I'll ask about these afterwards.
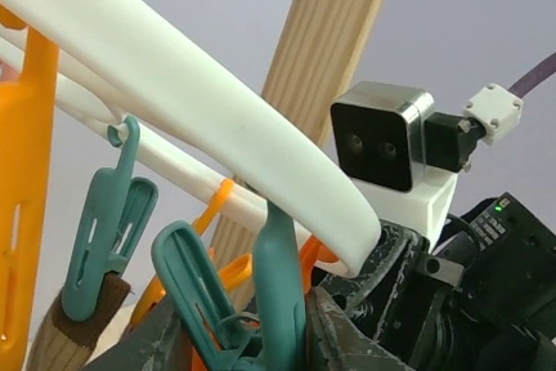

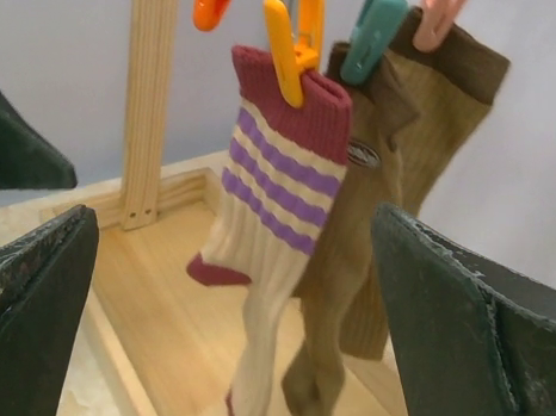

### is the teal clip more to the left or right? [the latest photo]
right

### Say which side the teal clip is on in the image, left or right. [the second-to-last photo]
left

